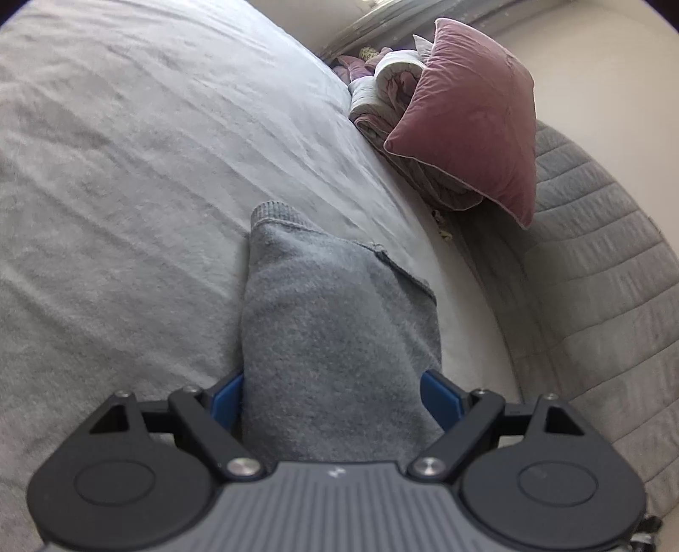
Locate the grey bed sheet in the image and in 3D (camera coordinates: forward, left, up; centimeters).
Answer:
(127,170), at (13.5, 11.2, 7.0)

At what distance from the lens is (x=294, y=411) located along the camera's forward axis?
0.112 m

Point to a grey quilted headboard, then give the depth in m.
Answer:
[594, 263], 0.655 m

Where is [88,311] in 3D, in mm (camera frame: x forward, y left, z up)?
(93, 92, -4)

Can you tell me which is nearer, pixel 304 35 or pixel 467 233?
pixel 467 233

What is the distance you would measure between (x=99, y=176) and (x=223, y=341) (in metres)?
0.107

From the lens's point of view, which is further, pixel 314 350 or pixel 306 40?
pixel 306 40

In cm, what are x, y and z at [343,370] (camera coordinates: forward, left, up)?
(13.1, -0.3, -2.9)

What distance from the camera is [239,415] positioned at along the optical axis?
0.393 ft

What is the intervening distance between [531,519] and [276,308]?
120 mm

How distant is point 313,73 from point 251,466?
3.103 ft

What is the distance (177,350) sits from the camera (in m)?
0.118

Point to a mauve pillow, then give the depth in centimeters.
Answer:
(471, 115), 59.2 centimeters

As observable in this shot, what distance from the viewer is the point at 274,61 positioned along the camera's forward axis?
0.505 meters

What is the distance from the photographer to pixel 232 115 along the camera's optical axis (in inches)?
10.36

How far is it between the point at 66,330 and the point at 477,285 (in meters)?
0.824

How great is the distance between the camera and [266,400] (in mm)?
114

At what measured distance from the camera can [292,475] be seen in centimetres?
6.1

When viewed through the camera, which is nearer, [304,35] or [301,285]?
[301,285]

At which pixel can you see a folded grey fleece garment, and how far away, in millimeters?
[335, 323], 140 millimeters

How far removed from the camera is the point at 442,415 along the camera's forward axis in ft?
0.400
